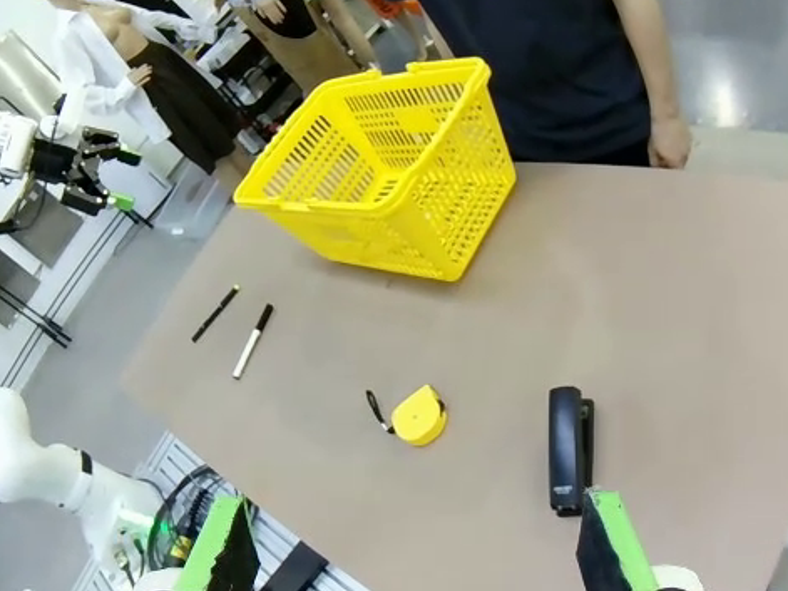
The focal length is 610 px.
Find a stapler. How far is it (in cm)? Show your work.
Position in the image: (567, 444)
Edges: (571, 387), (571, 516)
Size in pixels = 516 − 387 = 129 px
Actual size ≈ 12.0 cm
Depth = focal length × actual size / size in pixels = 610 × 12.0 / 129 = 56.7 cm
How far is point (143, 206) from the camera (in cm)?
404.4
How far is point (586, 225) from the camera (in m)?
0.722
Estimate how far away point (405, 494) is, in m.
0.647
